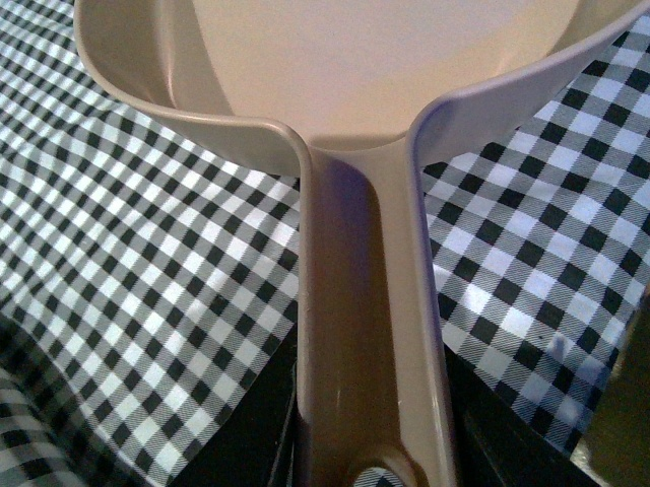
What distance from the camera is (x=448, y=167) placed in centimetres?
21.1

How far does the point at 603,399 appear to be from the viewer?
18.0cm

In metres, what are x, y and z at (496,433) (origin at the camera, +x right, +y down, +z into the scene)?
(0.030, 0.032, 0.070)

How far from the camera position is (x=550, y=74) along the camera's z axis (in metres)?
0.092

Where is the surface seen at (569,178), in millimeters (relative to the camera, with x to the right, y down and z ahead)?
(117, -34, 192)

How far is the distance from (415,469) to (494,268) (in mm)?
135

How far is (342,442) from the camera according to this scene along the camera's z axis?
0.257ft

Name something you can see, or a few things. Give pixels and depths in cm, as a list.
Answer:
- dustpan handle [362,304]: 9.5 cm

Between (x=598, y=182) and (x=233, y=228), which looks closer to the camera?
(x=598, y=182)

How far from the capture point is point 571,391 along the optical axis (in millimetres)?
178

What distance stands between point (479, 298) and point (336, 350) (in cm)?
12.3

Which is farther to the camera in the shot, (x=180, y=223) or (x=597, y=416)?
(x=180, y=223)

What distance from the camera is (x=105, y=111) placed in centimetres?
31.0

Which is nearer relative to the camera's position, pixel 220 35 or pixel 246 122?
pixel 246 122

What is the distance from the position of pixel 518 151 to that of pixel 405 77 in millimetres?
74

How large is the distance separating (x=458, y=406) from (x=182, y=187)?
0.228 m

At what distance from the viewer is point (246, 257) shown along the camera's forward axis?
0.747 feet

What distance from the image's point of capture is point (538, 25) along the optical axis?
0.158m
